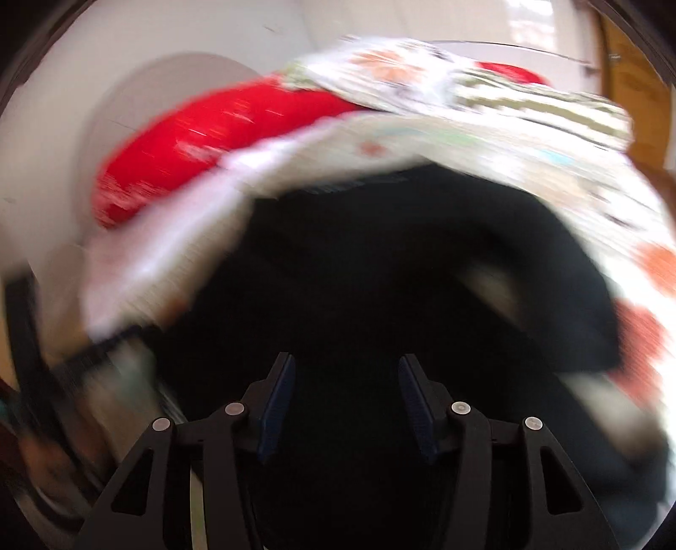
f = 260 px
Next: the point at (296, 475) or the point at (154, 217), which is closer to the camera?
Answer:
the point at (296, 475)
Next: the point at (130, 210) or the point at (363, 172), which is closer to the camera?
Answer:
the point at (363, 172)
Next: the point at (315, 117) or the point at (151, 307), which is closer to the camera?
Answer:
the point at (151, 307)
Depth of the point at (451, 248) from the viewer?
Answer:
186 mm
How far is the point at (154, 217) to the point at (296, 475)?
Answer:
724 mm
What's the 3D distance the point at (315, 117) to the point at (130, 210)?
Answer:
646 mm
